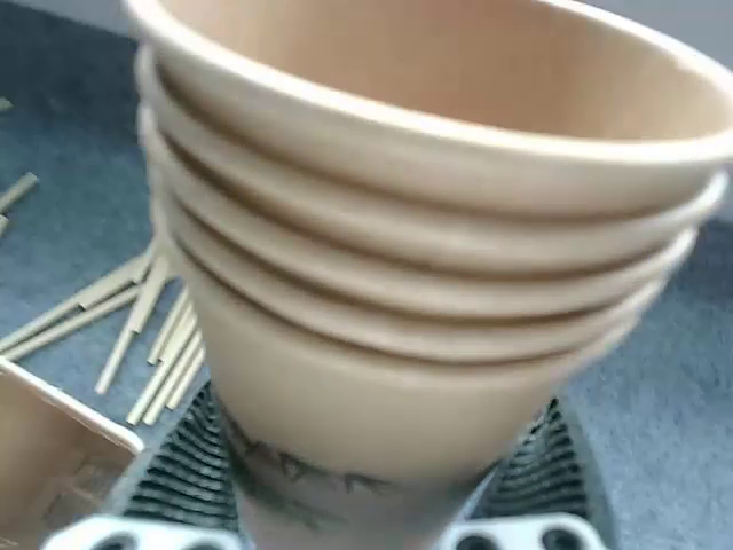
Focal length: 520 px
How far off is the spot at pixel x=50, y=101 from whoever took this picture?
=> 46.1 centimeters
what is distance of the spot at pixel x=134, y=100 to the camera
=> 47.6 centimeters
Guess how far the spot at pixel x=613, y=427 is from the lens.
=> 41.0 centimeters
